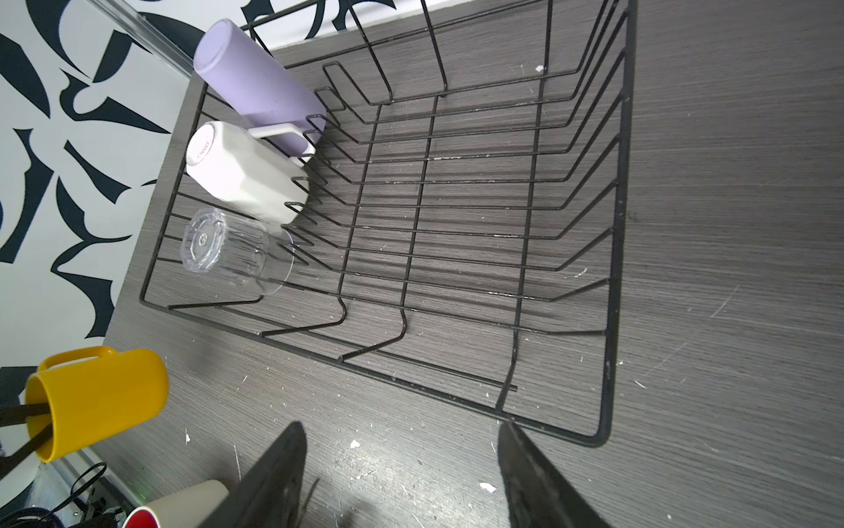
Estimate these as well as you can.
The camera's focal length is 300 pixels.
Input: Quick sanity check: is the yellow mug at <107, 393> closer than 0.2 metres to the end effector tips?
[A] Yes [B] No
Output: [B]
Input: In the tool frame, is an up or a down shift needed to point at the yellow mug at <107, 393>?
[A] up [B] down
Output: [B]
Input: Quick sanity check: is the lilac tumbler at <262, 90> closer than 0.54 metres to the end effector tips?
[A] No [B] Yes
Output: [B]
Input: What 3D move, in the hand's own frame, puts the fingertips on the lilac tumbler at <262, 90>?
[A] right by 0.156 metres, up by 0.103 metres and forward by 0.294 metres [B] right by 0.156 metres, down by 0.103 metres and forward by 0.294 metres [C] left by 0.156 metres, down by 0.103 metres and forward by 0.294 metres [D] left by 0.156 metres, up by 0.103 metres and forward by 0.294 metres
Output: [D]
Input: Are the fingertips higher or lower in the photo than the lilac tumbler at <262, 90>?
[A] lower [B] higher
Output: [A]
